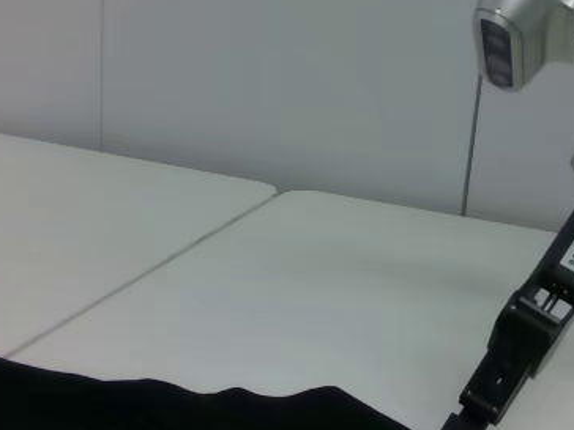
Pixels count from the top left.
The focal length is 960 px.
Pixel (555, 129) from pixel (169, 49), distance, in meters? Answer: I'd say 0.376 meters.
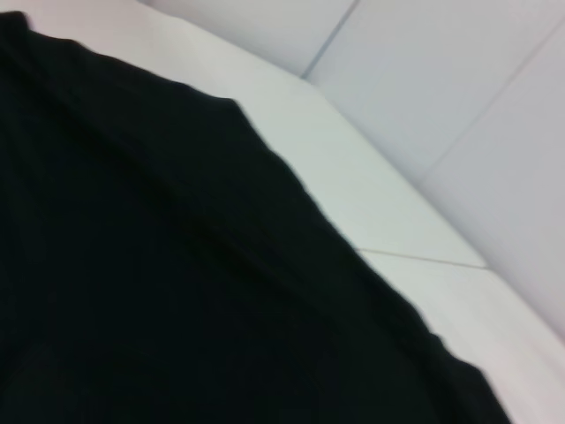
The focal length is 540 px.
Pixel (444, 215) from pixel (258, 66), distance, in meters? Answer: I'd say 0.461 meters.
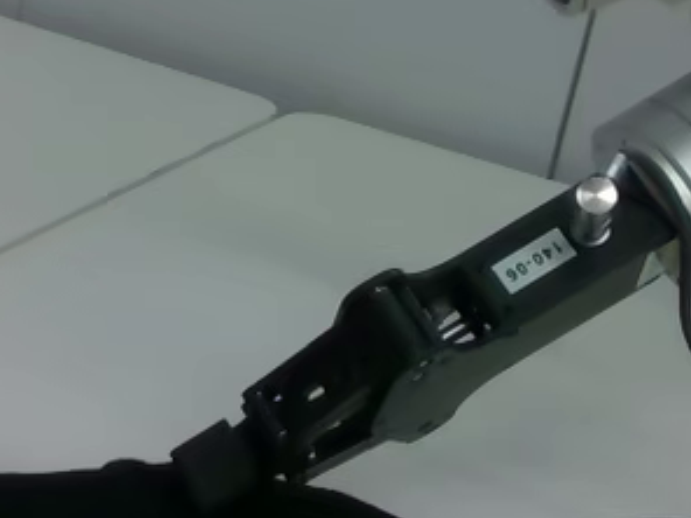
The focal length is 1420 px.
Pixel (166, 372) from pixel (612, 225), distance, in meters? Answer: I'd say 0.199 meters.
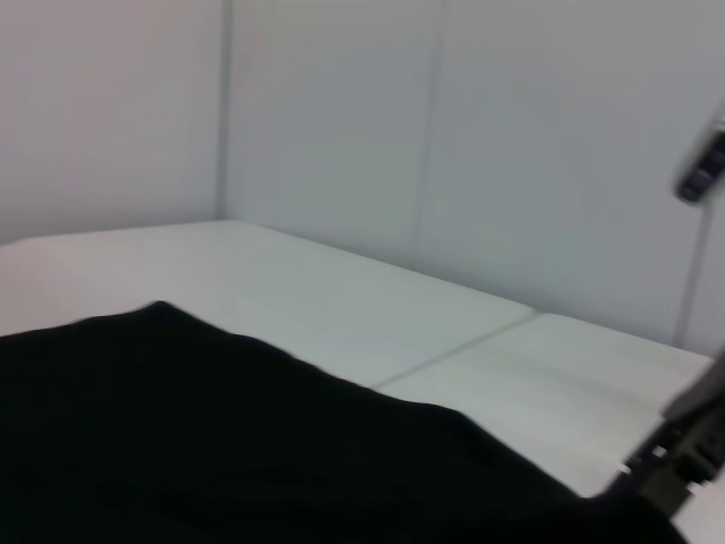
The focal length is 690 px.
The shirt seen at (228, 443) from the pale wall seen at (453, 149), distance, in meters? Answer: I'd say 0.629 meters.
